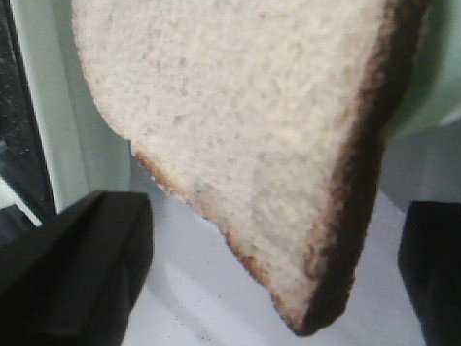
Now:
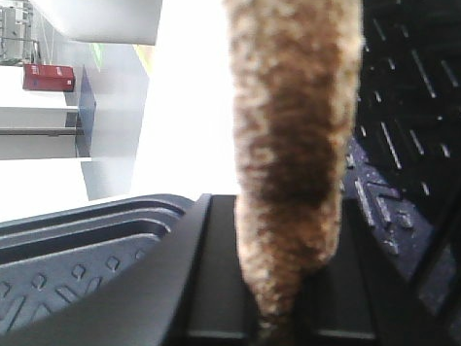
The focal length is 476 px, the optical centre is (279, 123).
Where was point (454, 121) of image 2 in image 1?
out of view
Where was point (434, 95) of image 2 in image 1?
out of view
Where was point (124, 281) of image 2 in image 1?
on the gripper
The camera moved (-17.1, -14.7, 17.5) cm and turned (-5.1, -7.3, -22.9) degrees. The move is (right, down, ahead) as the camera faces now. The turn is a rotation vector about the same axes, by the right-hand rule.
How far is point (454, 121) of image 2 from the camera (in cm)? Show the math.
In image 1: out of view, so can't triangulate
Depth by eye ≈ 13.8 cm
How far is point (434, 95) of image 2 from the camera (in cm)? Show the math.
In image 1: out of view, so can't triangulate
Depth by eye ≈ 14.5 cm
